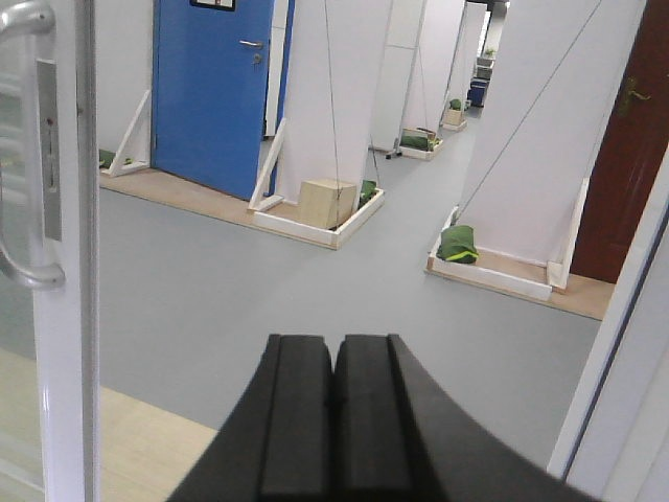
What's the camera depth reading for the point at column 216, row 334 (meters)? 1.91
Measure how far the point at column 229, row 286 and the point at column 216, row 334 are from each other. Answer in meters. 0.40
what depth is the point at column 115, row 476 at
Answer in meters. 1.24
Next, the distance between the point at column 271, row 215 and the point at column 192, row 485. Answer in meters. 2.96
the depth at the point at column 229, row 286 (meters)? 2.28
From the viewpoint of this shot, is the point at column 271, row 215 under 7.2 metres away? Yes or no? Yes.
Can you tell if the point at column 636, row 270 is closer to the camera than the point at column 192, row 485? Yes or no? No.
For this image, determine the depth of the point at column 613, row 389. Answer in meters. 0.44
